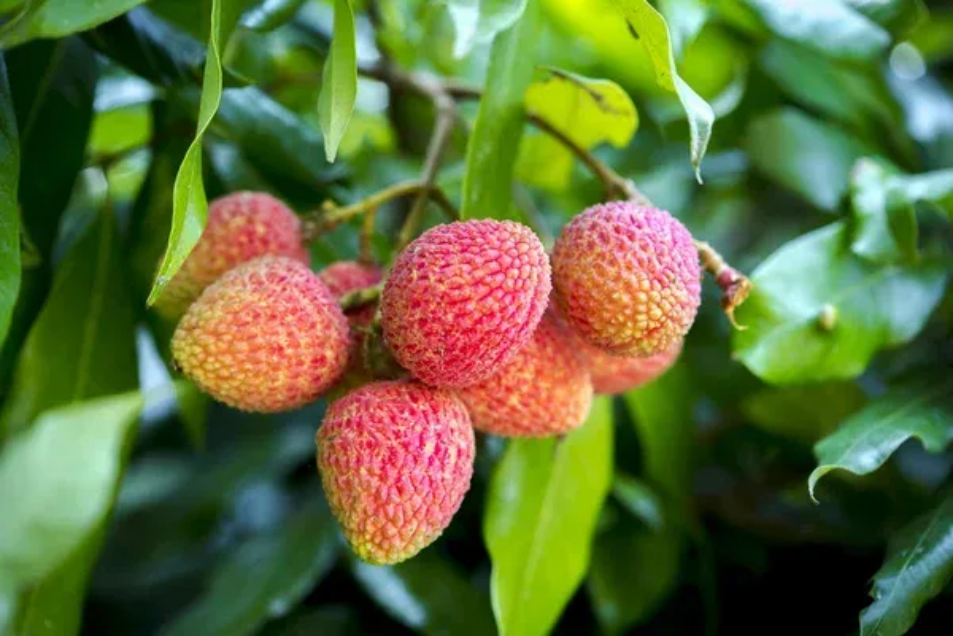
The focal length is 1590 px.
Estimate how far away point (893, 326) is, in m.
0.366
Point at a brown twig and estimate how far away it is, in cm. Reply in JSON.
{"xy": [594, 164], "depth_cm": 34.8}
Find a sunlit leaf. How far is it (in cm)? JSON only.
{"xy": [829, 309], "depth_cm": 35.2}
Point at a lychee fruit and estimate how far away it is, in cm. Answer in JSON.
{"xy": [394, 466], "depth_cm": 30.0}
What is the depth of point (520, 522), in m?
0.356
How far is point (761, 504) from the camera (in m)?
0.446
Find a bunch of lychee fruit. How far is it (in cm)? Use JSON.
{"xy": [435, 341], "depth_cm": 29.9}
